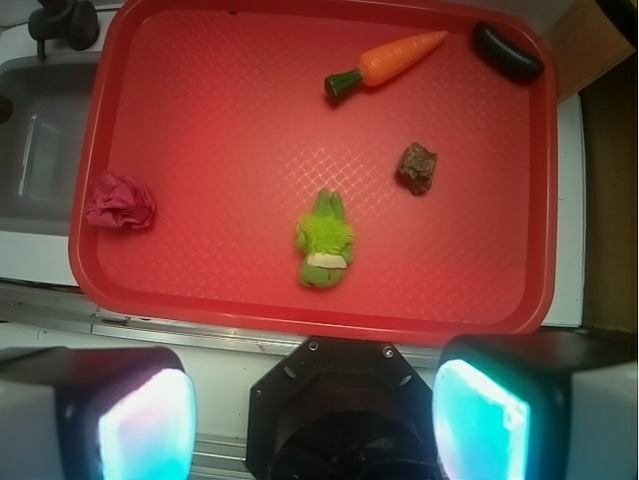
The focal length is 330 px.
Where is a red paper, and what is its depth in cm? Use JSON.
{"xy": [119, 200], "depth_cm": 25.7}
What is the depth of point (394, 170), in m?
0.285
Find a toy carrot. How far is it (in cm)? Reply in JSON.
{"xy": [389, 59], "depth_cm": 27.4}
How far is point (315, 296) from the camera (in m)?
0.281
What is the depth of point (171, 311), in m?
0.274
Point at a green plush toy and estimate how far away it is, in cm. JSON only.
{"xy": [324, 241], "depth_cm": 26.5}
